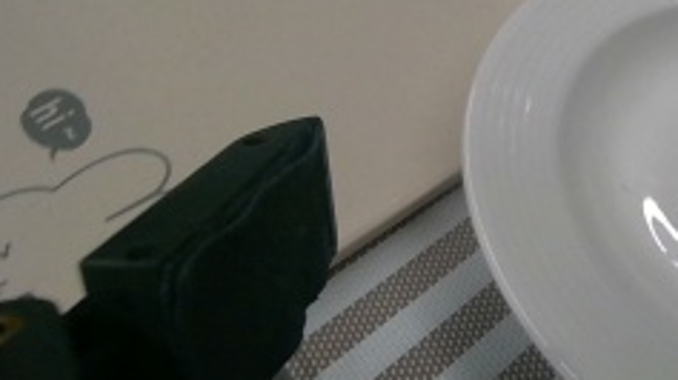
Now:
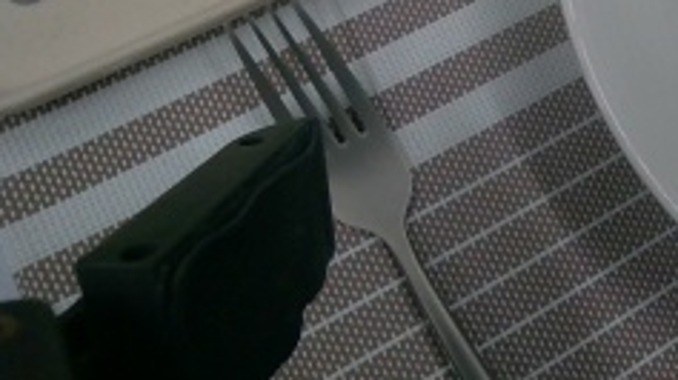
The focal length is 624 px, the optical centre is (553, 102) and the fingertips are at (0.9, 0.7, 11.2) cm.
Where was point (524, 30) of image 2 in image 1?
[468, 312]
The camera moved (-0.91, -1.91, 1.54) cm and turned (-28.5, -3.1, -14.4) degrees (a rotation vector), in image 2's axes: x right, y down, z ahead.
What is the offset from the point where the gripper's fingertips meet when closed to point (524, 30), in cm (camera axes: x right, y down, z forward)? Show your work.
Same point in image 1: (468, 312)
Lens distortion: small
Corrected for the turn = (468, 312) rotated by (28.5, 3.1, 14.4) degrees = (496, -27)
Disparity in y = -27 - 30 = -57 px
Pixels from centre = -27 - 102 = -129 px
Depth = (focal length * move down - pixels from centre * move ahead) / disparity = (624 * (-1.91) - (-129) * 1.54) / (-57) = (-1191.84 - (-198.66)) / (-57) = -993.18 / (-57) = 17.4 cm
Right of the camera = (x - centre x) * depth / focal length = (524 - 553) * 17.4 / 624 = -0.8 cm
Down from the camera = (y - centre y) * depth / focal length = (30 - 102) * 17.4 / 624 = -2.0 cm
Offset = (right, down, depth) - fingertips = (-0.8, -2.0, 17.4) - (0.9, 0.7, 11.2) = (-1.7, -2.7, 6.2) cm
If I closed now, would that point be between the fingertips? no
